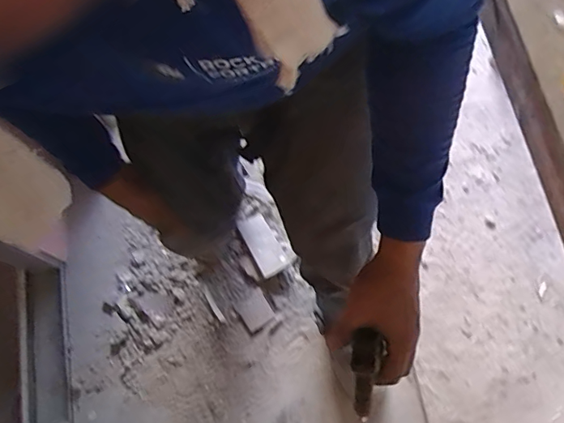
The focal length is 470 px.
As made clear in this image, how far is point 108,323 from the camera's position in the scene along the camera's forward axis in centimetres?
121.9

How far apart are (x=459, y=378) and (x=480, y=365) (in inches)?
2.62

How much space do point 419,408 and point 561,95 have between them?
36.95 inches

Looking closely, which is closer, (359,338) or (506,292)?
(359,338)

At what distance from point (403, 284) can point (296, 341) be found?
2.603 ft

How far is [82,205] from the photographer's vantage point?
1325mm

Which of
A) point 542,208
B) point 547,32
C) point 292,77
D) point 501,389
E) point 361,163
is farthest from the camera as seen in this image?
point 542,208

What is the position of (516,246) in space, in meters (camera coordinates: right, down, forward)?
(0.634, 0.095, 1.279)

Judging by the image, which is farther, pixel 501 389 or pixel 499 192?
pixel 499 192

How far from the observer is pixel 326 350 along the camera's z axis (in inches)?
47.26

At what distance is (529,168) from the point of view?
132.9cm

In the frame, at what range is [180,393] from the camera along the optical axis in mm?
1167

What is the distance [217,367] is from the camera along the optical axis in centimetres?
118.5

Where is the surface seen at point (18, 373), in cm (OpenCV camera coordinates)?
(-64.0, 39.4, 114.9)

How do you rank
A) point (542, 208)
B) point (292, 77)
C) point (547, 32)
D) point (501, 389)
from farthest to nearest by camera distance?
point (542, 208)
point (501, 389)
point (547, 32)
point (292, 77)

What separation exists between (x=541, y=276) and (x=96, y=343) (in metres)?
1.17

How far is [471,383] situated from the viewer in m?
1.17

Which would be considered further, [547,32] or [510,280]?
[510,280]

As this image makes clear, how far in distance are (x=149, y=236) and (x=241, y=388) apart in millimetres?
470

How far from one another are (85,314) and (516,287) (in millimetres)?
1127

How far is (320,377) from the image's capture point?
1178 millimetres

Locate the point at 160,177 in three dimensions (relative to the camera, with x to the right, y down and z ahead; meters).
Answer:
(-0.176, -0.049, 0.685)

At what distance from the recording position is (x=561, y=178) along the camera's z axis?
425 millimetres
